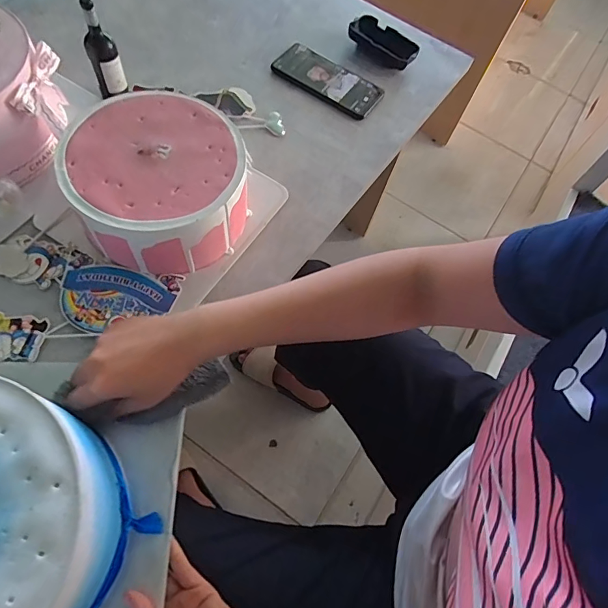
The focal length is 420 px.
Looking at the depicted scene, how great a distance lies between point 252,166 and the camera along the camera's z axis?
0.528 meters

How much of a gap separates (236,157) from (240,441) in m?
0.601

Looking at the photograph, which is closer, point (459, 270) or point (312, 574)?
point (459, 270)

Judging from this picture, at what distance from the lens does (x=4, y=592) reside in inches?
9.37

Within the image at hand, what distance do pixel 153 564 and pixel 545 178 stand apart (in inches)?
57.03

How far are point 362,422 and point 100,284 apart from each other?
341mm

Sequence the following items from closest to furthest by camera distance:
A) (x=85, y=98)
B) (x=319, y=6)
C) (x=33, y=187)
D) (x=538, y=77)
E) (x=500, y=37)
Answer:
(x=33, y=187)
(x=85, y=98)
(x=319, y=6)
(x=500, y=37)
(x=538, y=77)

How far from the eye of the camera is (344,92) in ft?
1.981

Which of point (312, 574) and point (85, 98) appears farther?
point (85, 98)

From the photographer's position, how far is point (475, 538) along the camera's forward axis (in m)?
0.262

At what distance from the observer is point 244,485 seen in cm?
81.7

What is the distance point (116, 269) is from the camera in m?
0.439

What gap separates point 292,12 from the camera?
68.6 centimetres

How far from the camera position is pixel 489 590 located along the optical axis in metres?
0.236

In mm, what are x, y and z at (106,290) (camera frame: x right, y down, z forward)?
(-201, -14, 430)

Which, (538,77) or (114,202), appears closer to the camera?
(114,202)

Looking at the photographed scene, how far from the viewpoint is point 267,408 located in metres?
0.879

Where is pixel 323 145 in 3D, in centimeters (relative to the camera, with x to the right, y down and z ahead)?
(2.6, -21.3, 56.8)

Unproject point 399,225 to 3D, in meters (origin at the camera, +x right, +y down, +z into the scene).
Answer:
(0.258, -0.212, 1.147)

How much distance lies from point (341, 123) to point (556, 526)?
52.5 cm

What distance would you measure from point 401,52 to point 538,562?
0.664m

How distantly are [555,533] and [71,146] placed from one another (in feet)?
1.570

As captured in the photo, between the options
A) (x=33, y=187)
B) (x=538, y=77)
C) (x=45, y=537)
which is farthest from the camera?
(x=538, y=77)
